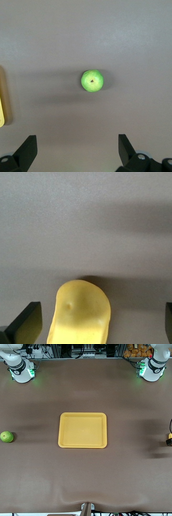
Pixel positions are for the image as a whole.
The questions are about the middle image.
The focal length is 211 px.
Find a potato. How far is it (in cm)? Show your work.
Location: (77, 323)
Edge pixels: (52, 320), (108, 329)
Apparent span = √((108 - 52)² + (329 - 320)²) = 57 px
Physical span ≈ 5.0 cm
Distance from the camera = focal length × physical span / apparent span = 211 × 5.0 / 57 = 18.5 cm
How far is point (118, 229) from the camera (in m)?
0.203
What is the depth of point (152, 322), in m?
0.214
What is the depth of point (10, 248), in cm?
21.4
